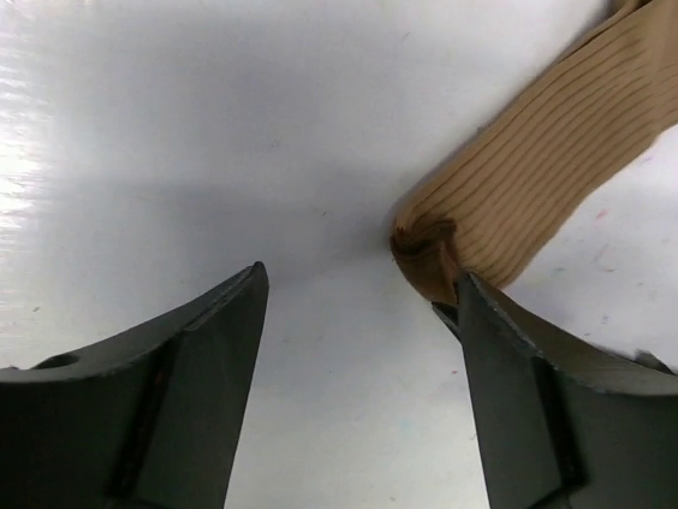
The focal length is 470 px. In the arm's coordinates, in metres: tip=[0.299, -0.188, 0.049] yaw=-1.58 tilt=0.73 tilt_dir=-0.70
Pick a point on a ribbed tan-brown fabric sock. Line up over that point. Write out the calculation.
Ribbed tan-brown fabric sock: pixel (677, 52)
Going straight down, the gripper lands at: (314, 238)
Gap right in the image ≈ 0.189 m
Gap up in the image ≈ 0.071 m
Image right, in the arm's axes = (cos(yaw), sin(yaw)) = (cos(-1.58), sin(-1.58)) = (-0.009, -1.000)
Image up, in the arm's axes = (-sin(yaw), cos(yaw)) = (1.000, -0.009)
Move = gap right · image right + gap up · image up = 0.189 · (-0.009, -1.000) + 0.071 · (1.000, -0.009) = (0.069, -0.190) m
Target = tip + move = (0.299, -0.188) + (0.069, -0.190) = (0.368, -0.378) m
Length of the move = √(0.069² + (-0.190)²) = 0.202 m
Lined up before the move (within 0.02 m)? 0.202 ≥ 0.02, so no
